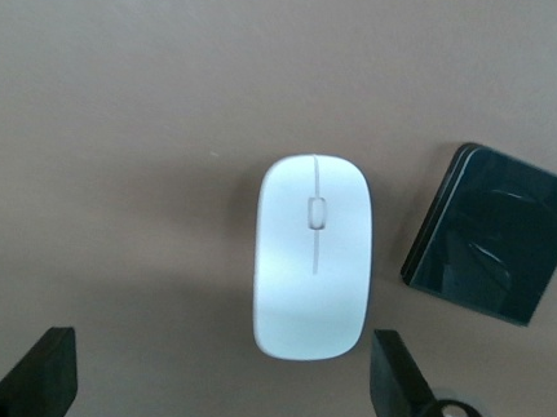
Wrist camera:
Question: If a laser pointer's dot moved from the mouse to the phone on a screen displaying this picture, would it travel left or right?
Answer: right

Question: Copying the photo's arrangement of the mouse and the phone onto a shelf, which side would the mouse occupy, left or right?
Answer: left

